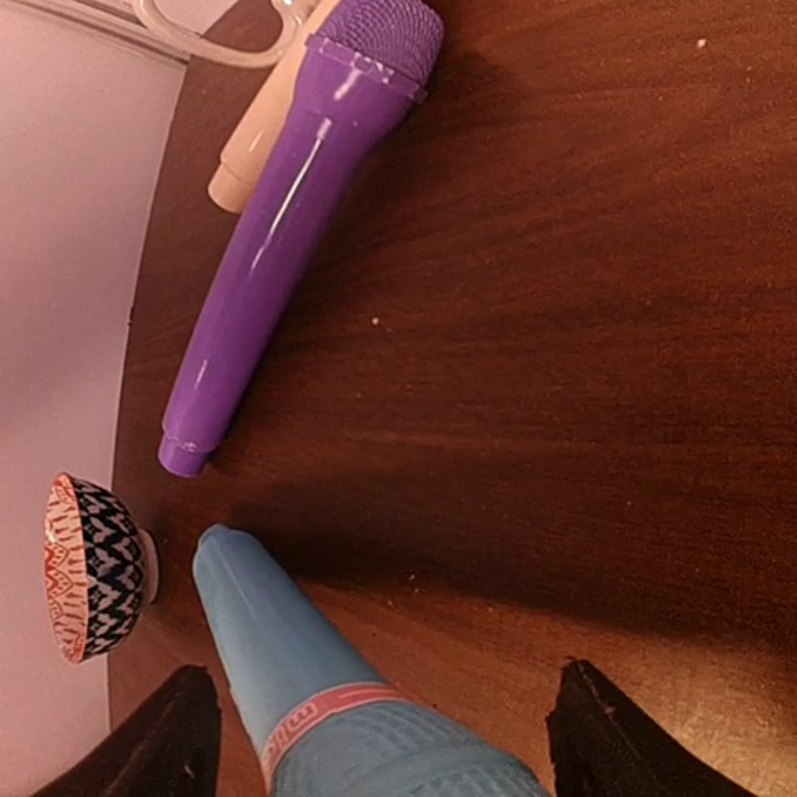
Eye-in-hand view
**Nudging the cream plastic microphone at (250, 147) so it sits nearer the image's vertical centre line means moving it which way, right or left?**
right

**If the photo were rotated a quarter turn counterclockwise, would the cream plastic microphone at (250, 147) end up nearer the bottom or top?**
bottom

